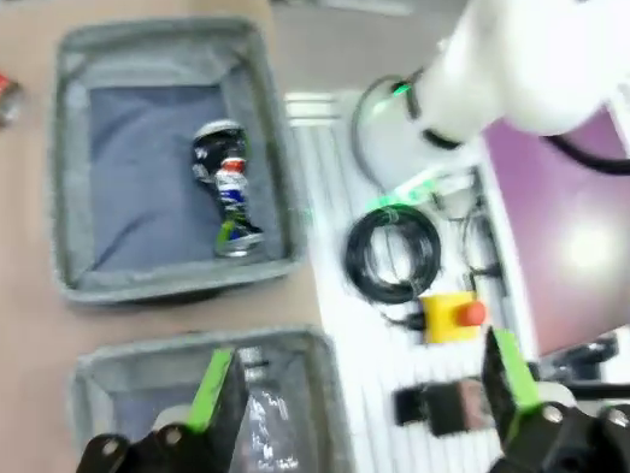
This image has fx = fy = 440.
**Kindly provide the distance between the point at (517, 153) and the point at (63, 83).
a. 372 millimetres b. 705 millimetres**
b. 705 millimetres

**Is the point at (261, 450) located more distant from the camera compared to the point at (458, 386)?
a. No b. Yes**
a. No

**Which one's further back, the point at (381, 75) or the point at (600, 55)?
a. the point at (600, 55) b. the point at (381, 75)**
b. the point at (381, 75)

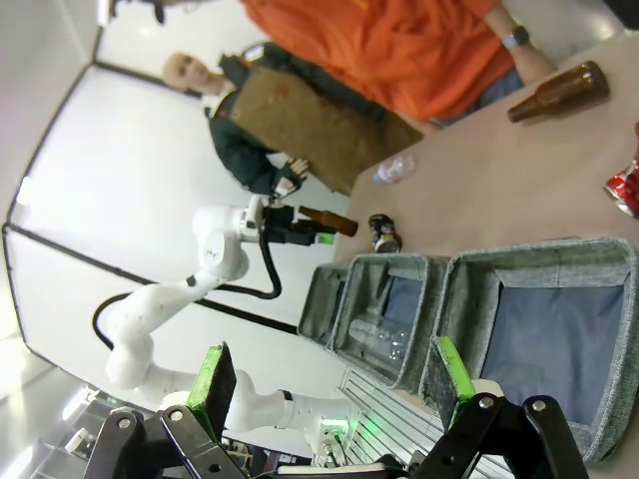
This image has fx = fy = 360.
**Kindly provide the distance between the point at (145, 276) and the point at (128, 85).
a. 5360 millimetres b. 926 millimetres c. 2985 millimetres d. 1662 millimetres**
b. 926 millimetres

**Is the point at (257, 250) located more distant from the camera compared to the point at (479, 344)?
a. No b. Yes**
b. Yes

**Which one's further back, the point at (456, 285) or the point at (128, 85)?
a. the point at (128, 85) b. the point at (456, 285)**
a. the point at (128, 85)

